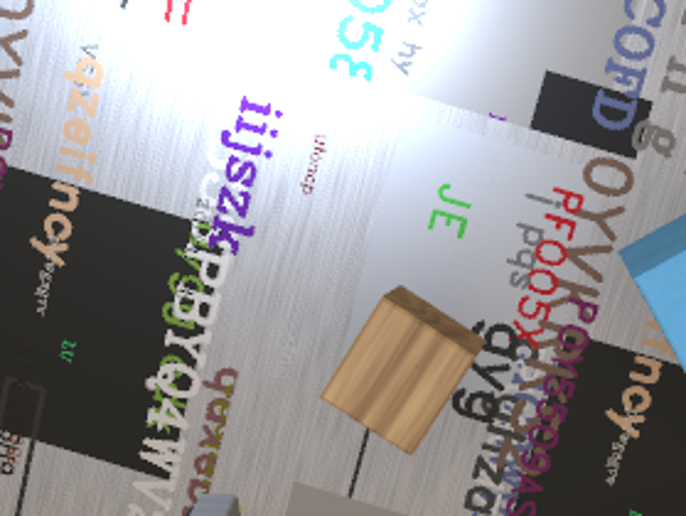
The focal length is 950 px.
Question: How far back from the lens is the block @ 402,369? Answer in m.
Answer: Maybe 0.312m.

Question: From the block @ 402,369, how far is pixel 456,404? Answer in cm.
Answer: Approximately 4.3cm.

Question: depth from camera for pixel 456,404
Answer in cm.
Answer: It's roughly 34.4cm from the lens.

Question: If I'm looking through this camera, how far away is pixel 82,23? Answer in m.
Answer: That's 0.365m.

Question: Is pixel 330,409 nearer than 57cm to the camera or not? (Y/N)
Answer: Y.

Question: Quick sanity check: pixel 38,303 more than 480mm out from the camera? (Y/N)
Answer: N.

